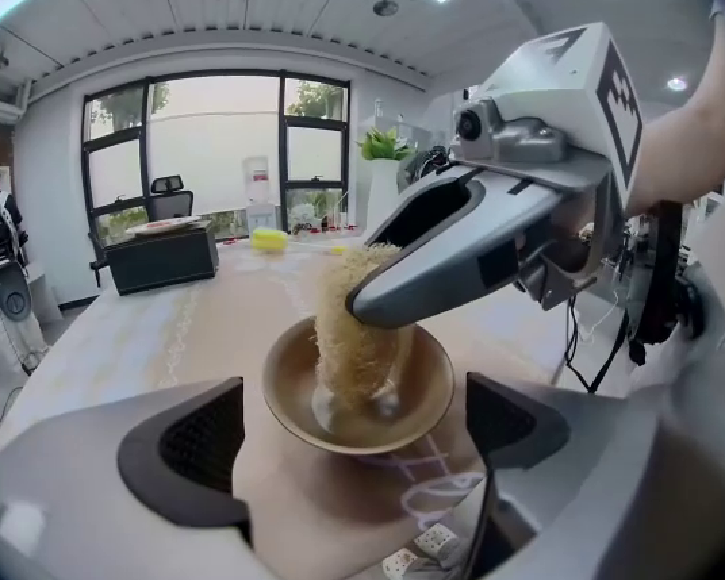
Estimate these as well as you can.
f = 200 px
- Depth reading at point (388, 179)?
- 50.3 cm.
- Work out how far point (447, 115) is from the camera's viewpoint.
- 277.5 cm.
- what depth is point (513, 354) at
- 19.0 cm.
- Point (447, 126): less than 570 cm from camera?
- Yes.
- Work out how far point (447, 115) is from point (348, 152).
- 206.3 cm.
